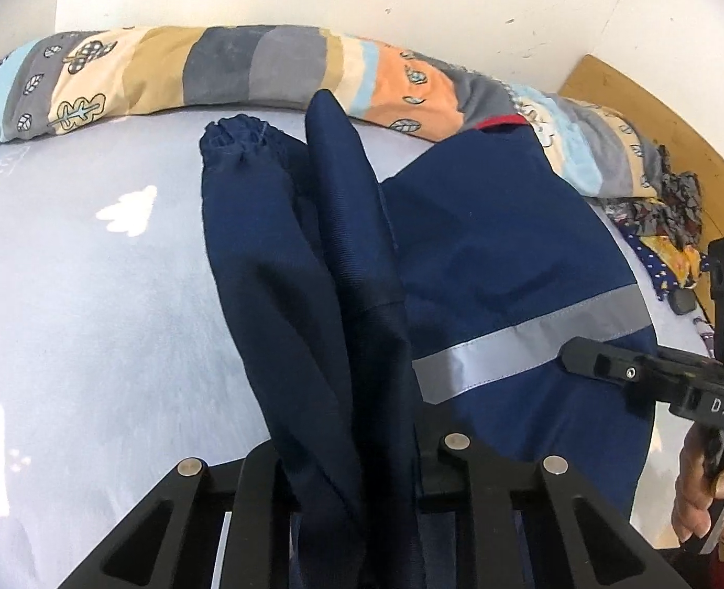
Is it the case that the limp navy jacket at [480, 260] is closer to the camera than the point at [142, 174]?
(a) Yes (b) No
(a) Yes
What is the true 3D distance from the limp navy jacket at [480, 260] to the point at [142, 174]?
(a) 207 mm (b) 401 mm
(b) 401 mm
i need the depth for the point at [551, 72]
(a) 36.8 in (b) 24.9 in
(a) 36.8 in
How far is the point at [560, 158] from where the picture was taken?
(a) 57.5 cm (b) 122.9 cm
(a) 57.5 cm
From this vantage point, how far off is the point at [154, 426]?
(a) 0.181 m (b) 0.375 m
(a) 0.181 m
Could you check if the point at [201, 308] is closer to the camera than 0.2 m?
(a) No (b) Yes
(a) No
